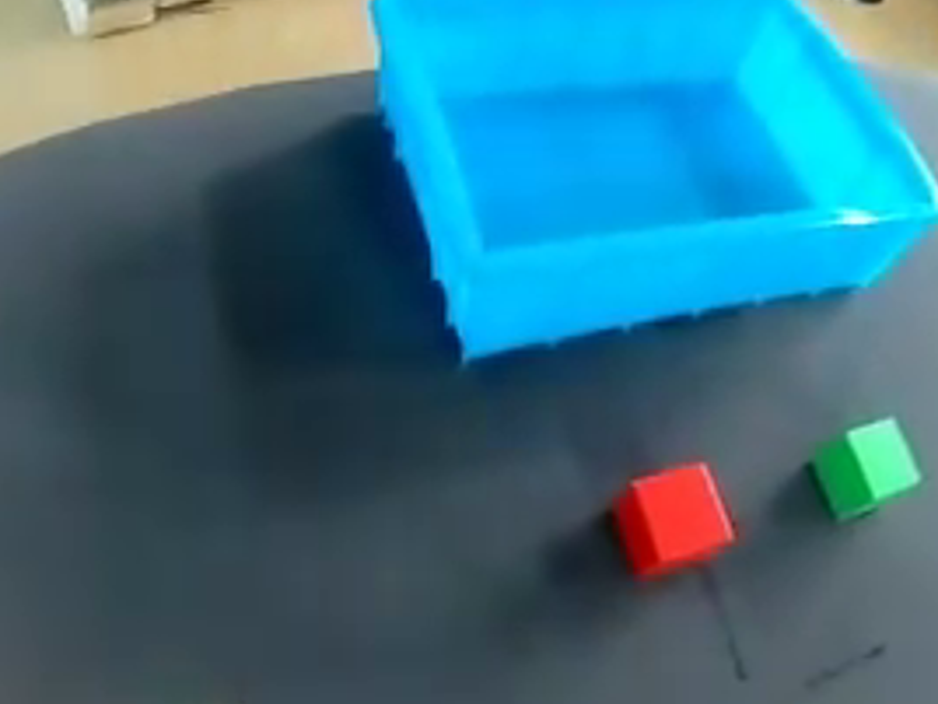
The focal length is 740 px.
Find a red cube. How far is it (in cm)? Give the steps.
Location: (673, 520)
Opposite edges: (658, 474), (685, 569)
Size in pixels = √((685 - 658)² + (569 - 474)²) = 99 px
Real size ≈ 3.4 cm
Depth = focal length × real size / size in pixels = 740 × 3.4 / 99 = 25.4 cm
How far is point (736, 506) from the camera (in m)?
0.29
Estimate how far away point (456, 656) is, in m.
0.25
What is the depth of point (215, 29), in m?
1.31
